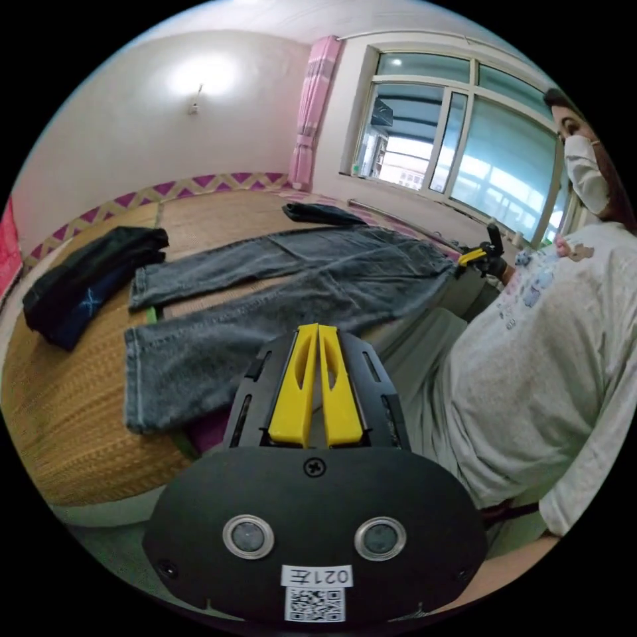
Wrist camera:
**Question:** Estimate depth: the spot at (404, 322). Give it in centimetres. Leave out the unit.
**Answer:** 38.7

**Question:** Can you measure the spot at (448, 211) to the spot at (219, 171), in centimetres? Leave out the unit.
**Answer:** 213.1

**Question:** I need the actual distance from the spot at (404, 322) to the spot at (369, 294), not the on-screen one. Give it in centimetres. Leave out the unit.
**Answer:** 9.8

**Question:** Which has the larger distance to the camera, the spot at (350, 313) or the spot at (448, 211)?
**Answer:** spot at (448, 211)

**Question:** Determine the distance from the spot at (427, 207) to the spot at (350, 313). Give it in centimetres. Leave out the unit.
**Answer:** 144.5

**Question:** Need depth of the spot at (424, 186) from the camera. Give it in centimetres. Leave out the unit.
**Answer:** 116.7

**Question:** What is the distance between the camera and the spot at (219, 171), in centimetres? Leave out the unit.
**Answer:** 134.6

